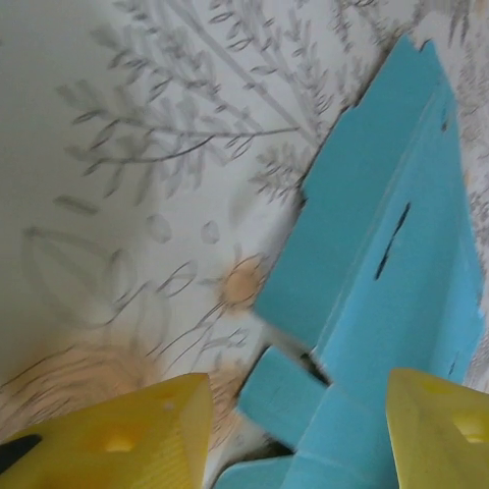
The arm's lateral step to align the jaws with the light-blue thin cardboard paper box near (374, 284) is 0.03 metres to the right.
